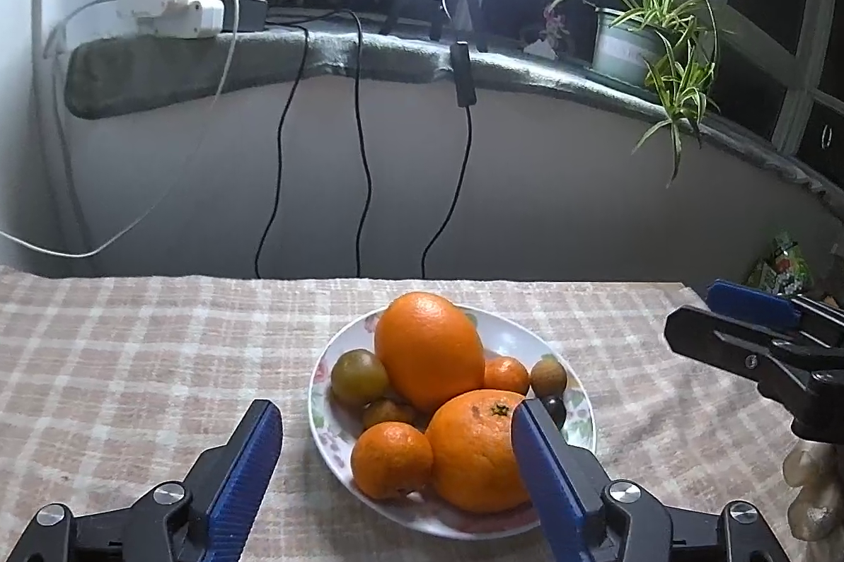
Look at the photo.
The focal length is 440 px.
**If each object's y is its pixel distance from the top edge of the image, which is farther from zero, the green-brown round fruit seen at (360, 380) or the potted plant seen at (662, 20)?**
the green-brown round fruit

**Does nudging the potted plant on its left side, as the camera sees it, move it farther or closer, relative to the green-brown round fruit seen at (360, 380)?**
farther

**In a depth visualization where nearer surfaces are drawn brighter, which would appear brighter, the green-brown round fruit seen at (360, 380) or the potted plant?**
the green-brown round fruit

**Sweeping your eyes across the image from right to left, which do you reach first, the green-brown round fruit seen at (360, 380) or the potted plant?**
the potted plant

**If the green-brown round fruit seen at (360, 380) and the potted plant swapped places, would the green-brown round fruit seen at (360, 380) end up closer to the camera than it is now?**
no

